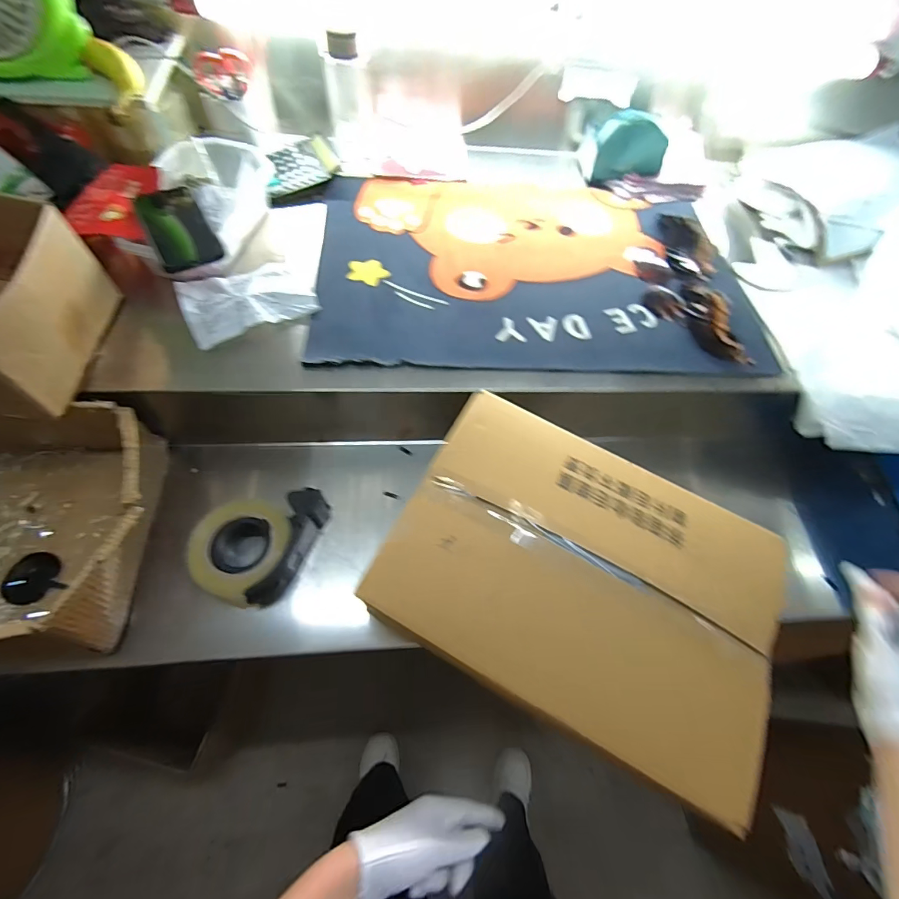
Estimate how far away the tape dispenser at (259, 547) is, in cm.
56.1
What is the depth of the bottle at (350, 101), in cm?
70.6
